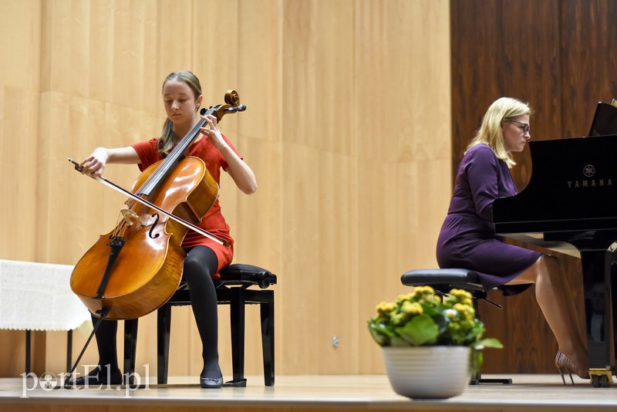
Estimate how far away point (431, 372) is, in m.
4.22
